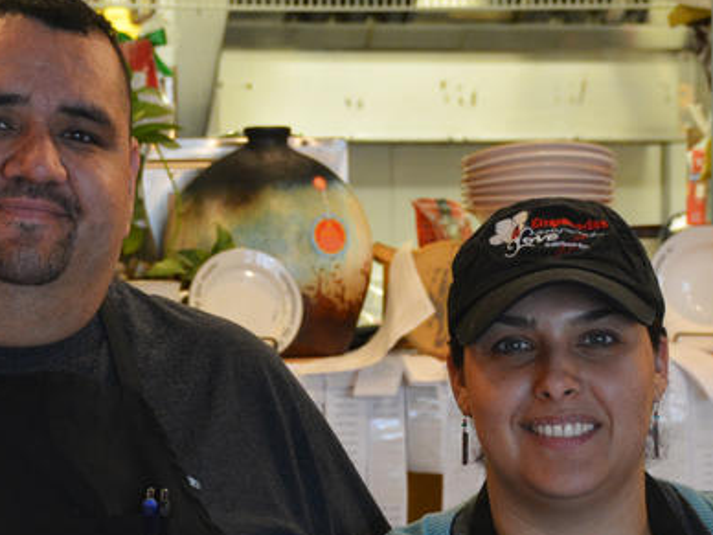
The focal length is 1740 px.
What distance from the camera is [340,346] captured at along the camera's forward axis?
3087 millimetres

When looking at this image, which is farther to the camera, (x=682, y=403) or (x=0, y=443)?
(x=682, y=403)

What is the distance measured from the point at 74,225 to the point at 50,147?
0.09 metres

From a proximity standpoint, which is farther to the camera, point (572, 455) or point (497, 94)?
point (497, 94)

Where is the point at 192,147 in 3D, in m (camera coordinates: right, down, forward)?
(-0.31, -0.22, 3.23)

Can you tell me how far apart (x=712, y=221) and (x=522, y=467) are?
6.17 feet

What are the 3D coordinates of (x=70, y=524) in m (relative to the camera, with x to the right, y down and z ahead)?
(-0.30, 0.27, 1.83)

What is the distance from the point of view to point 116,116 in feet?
6.45

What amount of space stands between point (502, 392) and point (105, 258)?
47 cm

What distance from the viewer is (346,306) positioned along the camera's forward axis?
307 centimetres

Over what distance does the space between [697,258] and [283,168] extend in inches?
31.4

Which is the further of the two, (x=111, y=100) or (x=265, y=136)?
(x=265, y=136)

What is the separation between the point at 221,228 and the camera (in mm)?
3055

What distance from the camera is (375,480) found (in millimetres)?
3036

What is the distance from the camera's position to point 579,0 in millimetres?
3988

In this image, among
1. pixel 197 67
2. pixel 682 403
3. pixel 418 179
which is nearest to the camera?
pixel 682 403

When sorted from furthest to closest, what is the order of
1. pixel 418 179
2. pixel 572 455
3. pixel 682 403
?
pixel 418 179 > pixel 682 403 > pixel 572 455

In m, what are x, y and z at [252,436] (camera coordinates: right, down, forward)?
(-0.12, 0.19, 1.97)

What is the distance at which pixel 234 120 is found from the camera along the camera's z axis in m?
5.63

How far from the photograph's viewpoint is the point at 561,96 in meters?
5.70

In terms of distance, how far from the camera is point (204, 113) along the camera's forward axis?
17.3 feet

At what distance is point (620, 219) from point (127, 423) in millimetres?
590

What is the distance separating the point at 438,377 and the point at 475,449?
0.14 metres
